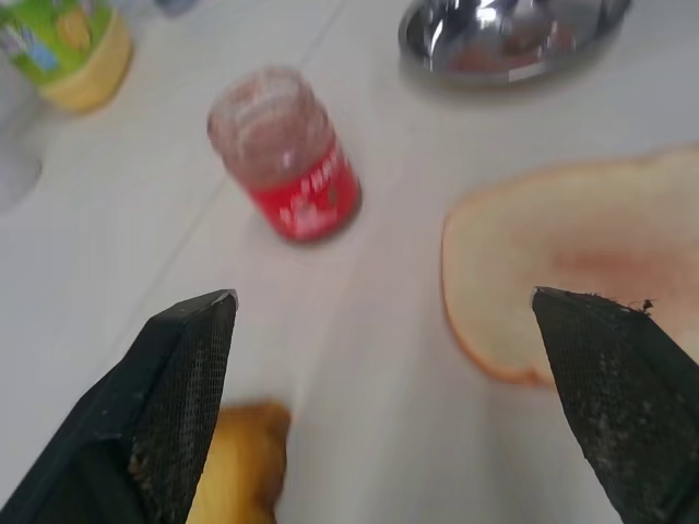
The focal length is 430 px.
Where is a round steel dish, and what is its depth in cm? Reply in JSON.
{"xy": [472, 43], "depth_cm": 29.0}
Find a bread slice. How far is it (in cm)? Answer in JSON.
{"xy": [542, 235], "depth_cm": 18.8}
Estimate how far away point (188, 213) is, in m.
0.299
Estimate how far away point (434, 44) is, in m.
0.289
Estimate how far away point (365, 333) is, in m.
0.205
